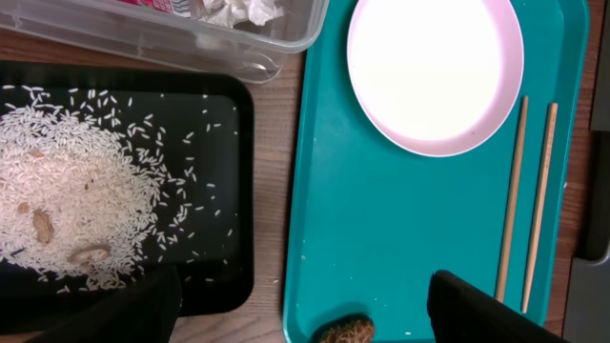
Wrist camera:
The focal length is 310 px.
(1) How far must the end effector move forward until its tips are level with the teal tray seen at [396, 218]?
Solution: ~190 mm
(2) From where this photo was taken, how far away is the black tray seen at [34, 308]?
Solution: ~242 mm
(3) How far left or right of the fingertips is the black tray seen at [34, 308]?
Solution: Left: 213 mm
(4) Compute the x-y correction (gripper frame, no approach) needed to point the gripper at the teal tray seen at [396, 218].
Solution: Right: 92 mm, down: 108 mm
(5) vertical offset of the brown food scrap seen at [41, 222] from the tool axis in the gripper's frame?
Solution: Down: 68 mm
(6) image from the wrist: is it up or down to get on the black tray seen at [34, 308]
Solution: Down
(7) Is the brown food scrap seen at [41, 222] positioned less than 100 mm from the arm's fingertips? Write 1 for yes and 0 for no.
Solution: 0
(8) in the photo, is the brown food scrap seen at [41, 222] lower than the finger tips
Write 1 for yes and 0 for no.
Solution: 0
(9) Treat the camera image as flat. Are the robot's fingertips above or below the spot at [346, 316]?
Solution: Above
